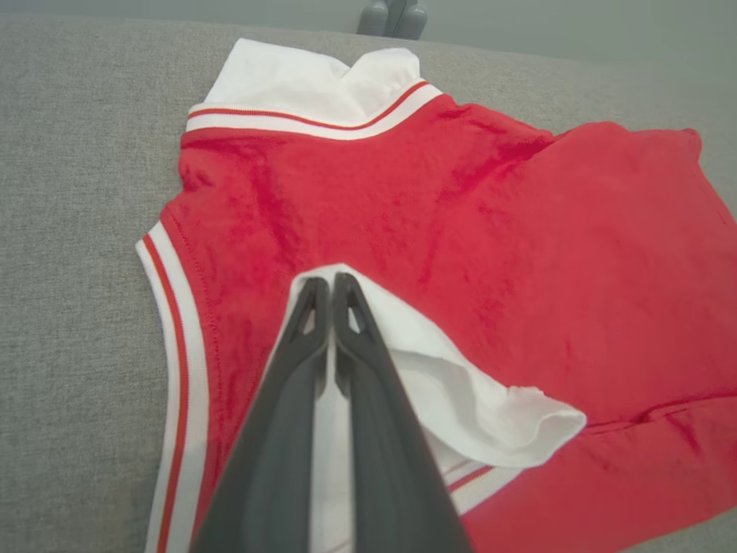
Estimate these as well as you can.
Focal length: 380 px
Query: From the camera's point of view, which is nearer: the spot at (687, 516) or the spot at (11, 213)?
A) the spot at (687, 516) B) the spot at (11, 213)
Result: B) the spot at (11, 213)
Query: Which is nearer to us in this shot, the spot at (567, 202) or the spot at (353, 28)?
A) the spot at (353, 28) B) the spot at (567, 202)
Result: B) the spot at (567, 202)
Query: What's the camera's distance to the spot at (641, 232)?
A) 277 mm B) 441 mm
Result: A) 277 mm
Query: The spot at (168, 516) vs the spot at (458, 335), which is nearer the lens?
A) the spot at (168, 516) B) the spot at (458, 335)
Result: A) the spot at (168, 516)
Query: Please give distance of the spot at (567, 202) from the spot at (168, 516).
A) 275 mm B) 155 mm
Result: A) 275 mm
